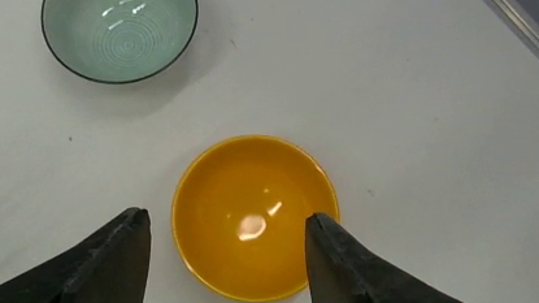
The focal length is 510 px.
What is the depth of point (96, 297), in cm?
9.4
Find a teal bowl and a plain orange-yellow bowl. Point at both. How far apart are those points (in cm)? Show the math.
Teal bowl: at (121, 3), depth: about 40.1 cm
Plain orange-yellow bowl: at (248, 194), depth: about 37.1 cm
Gap in the image plane: about 18.0 cm
Depth gap = 40.1 - 37.1 = 3.0 cm
Straight-line distance = sqrt(gap in the image plane^2 + depth gap^2) = sqrt(18.0^2 + 3.0^2) = 18.2 cm
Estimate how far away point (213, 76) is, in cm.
41.7
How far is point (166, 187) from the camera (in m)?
0.394
